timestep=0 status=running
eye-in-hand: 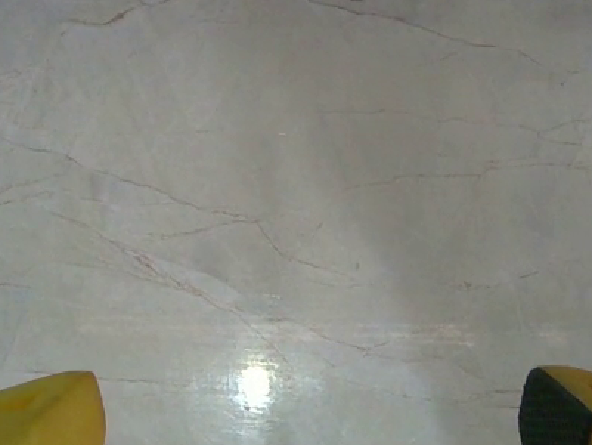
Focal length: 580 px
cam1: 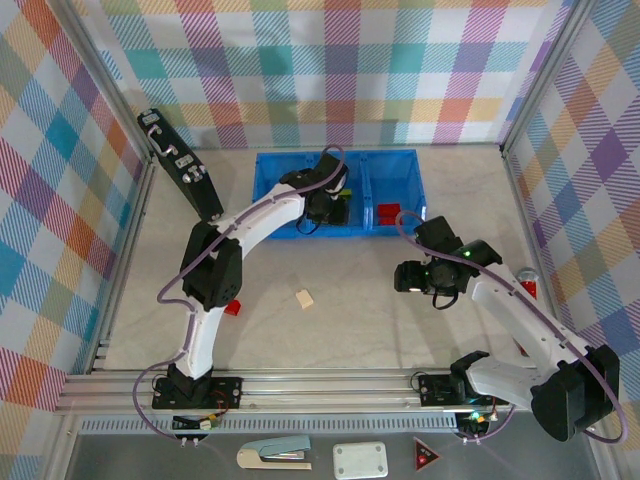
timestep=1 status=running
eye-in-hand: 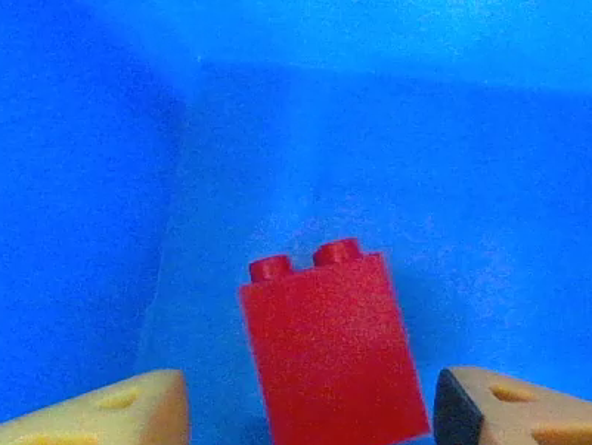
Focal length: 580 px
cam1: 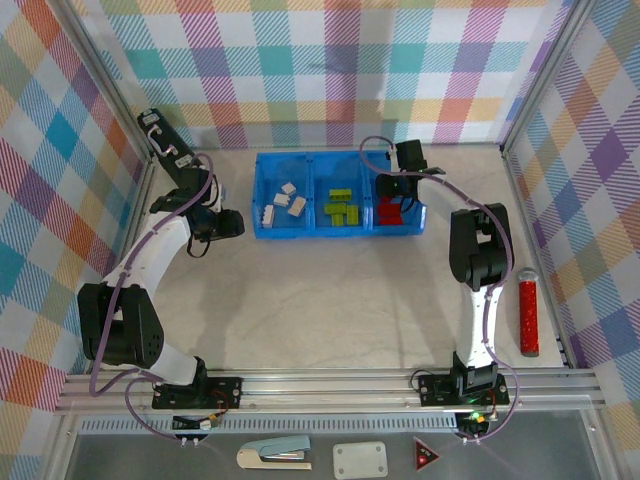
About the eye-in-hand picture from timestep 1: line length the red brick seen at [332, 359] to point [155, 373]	46 millimetres.
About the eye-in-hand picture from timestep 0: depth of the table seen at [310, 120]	202 millimetres.
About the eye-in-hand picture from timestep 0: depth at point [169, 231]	223 millimetres.
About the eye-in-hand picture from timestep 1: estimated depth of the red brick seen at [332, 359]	125 millimetres.
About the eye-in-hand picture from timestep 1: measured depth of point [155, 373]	90 millimetres.
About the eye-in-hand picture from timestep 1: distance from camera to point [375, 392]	123 millimetres.
